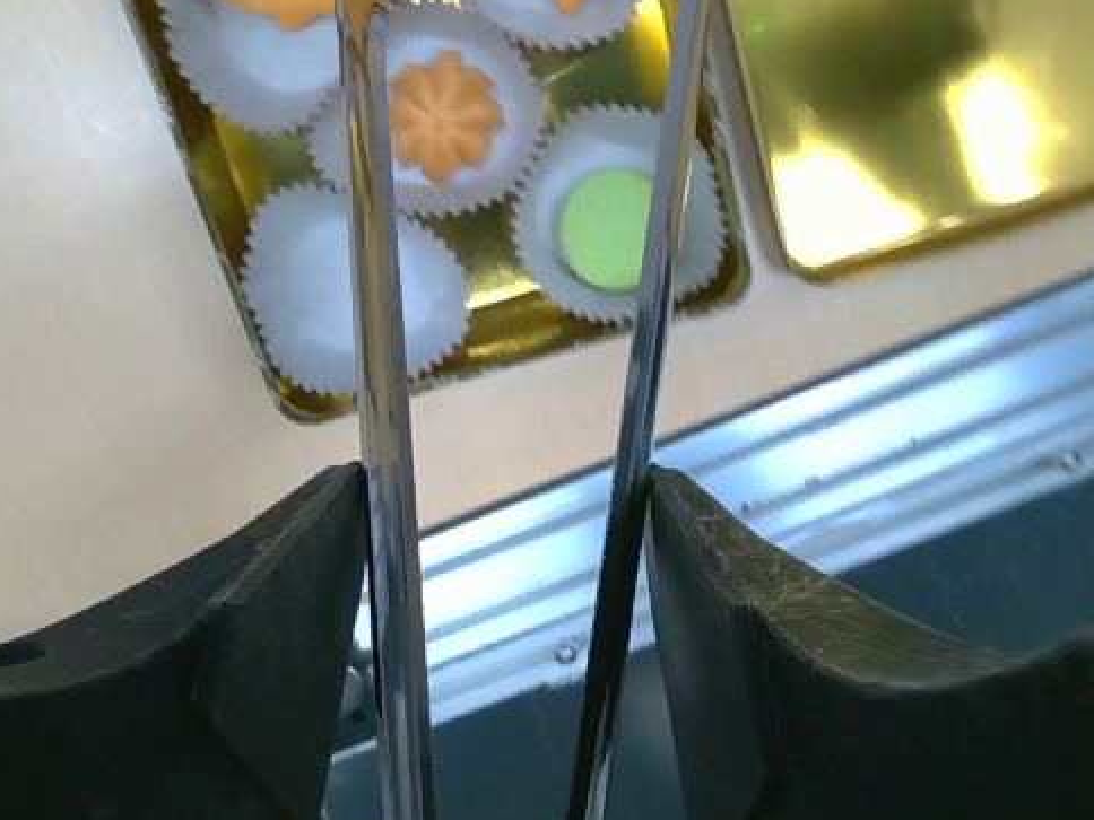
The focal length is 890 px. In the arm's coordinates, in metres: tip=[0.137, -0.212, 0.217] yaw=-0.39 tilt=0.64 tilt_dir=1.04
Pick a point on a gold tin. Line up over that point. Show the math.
Gold tin: pixel (968, 12)
Spot straight below the gripper: (475, 305)
Gap right in the image ≈ 0.190 m
Gap up in the image ≈ 0.105 m
Image right, in the arm's axes = (cos(yaw), sin(yaw)) = (cos(-0.39), sin(-0.39)) = (0.925, -0.380)
Image up, in the arm's axes = (-sin(yaw), cos(yaw)) = (0.380, 0.925)
Move = gap right × image right + gap up × image up = 0.190 × (0.925, -0.380) + 0.105 × (0.380, 0.925) = (0.216, 0.025) m
Goal = tip + move = (0.137, -0.212) + (0.216, 0.025) = (0.353, -0.187) m
Length of the move = √(0.216² + 0.025²) = 0.217 m
Lined up to begin with (within 0.02 m)? 0.217 ≥ 0.02, so no
